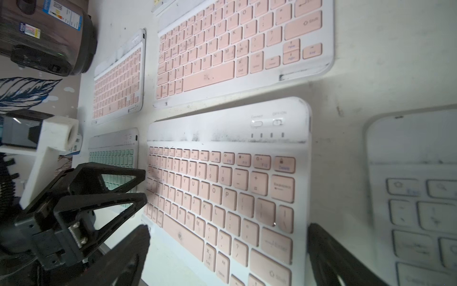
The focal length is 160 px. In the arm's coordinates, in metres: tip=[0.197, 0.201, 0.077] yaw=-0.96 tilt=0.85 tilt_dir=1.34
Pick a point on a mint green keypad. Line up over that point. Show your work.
Mint green keypad: at (112, 158)
Going straight down, the gripper lands at: (254, 218)
Error right in the picture ≈ -0.334 m
Error up in the picture ≈ 0.047 m
Picture right, in the arm's axes = (cos(yaw), sin(yaw)) = (cos(-0.96), sin(-0.96)) = (0.574, -0.819)
Picture up, in the arm's axes = (-sin(yaw), cos(yaw)) = (0.819, 0.574)
Move = error right · picture right + error up · picture up = -0.334 · (0.574, -0.819) + 0.047 · (0.819, 0.574) = (-0.153, 0.301) m
New position = tip + move = (0.197, 0.201) + (-0.153, 0.301) = (0.044, 0.502) m
Length of the move = √((-0.153)² + 0.301²) = 0.338 m
Lined up before the move (within 0.02 m)? 0.338 ≥ 0.02, so no
